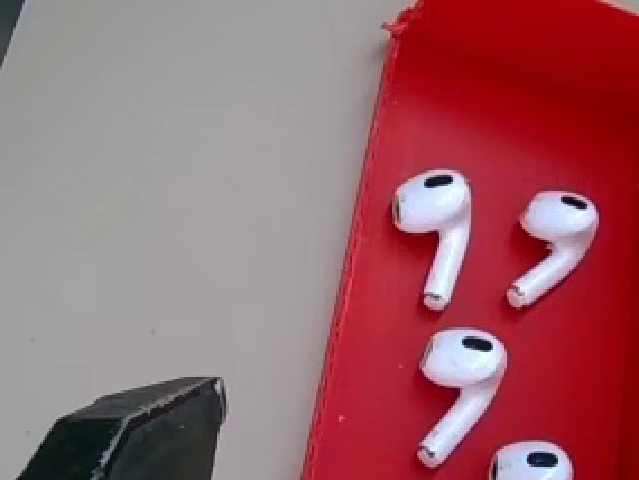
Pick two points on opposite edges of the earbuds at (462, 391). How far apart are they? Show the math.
True size ≈ 2.4 cm
Edge pixels: (462, 328), (462, 438)
Size in pixels = 438 - 328 = 110 px
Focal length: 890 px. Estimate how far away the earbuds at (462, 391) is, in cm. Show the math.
Depth = focal length * true size / size in pixels = 890 * 2.4 / 110 = 19.4 cm
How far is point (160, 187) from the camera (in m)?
0.20
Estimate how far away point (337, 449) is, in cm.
18.8
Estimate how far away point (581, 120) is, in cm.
23.3
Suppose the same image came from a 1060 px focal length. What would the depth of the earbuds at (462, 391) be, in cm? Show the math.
Depth = focal length * true size / size in pixels = 1060 * 2.4 / 110 = 23.1 cm
